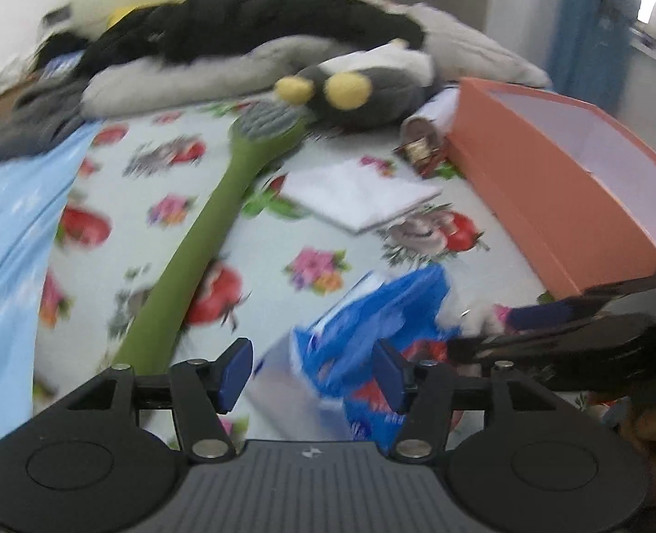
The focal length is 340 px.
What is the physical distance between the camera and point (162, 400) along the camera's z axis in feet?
0.28

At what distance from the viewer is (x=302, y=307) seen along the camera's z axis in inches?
10.77

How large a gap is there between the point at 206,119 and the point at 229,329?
0.40 m

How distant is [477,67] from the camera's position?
73.1cm

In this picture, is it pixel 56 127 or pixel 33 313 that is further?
pixel 56 127

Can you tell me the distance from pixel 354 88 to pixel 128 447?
1.408ft

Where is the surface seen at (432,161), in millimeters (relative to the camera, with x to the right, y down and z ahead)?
(136, -136, 421)

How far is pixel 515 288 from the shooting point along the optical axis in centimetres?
29.4

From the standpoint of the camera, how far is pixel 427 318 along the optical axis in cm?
22.6

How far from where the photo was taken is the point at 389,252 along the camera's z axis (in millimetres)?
322

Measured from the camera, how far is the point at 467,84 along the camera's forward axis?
14.69 inches

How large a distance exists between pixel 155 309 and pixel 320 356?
135 mm

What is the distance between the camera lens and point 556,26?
158.6cm

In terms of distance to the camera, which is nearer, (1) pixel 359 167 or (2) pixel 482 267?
(2) pixel 482 267

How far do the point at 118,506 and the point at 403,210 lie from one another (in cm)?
35.4

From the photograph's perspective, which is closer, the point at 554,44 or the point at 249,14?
the point at 249,14

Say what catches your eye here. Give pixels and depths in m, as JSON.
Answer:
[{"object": "long green plush toothbrush", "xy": [204, 225], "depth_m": 0.299}, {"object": "open orange box", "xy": [544, 170], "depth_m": 0.276}, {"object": "crumpled blue plastic bag", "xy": [360, 327], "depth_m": 0.195}, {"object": "flowered bedsheet", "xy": [268, 234], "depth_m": 0.331}]

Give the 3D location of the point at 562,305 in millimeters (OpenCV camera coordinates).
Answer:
(162, 27, 196)
